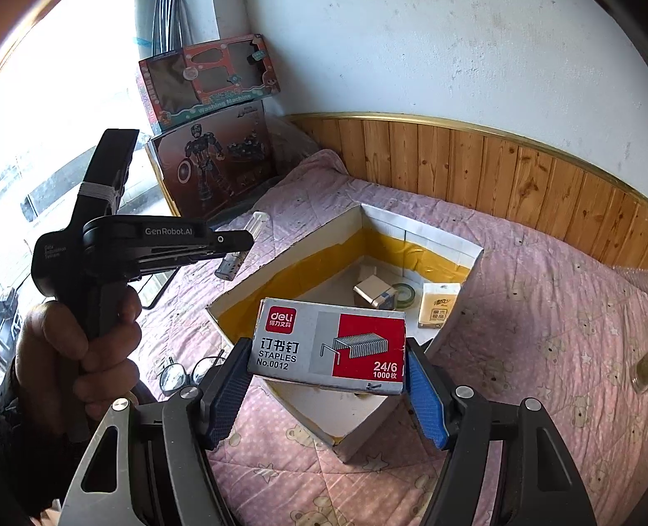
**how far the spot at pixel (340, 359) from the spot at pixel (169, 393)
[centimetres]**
36.3

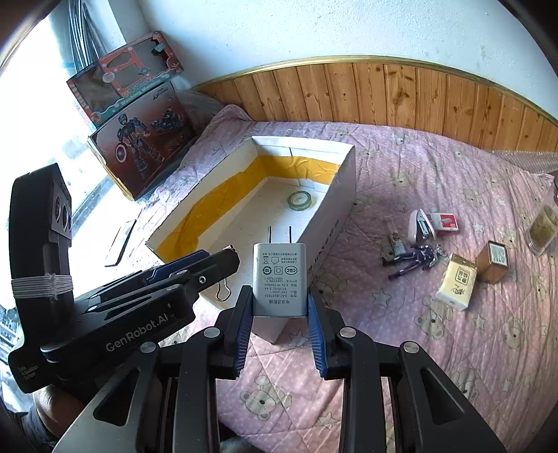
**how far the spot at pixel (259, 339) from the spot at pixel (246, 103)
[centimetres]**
81.4

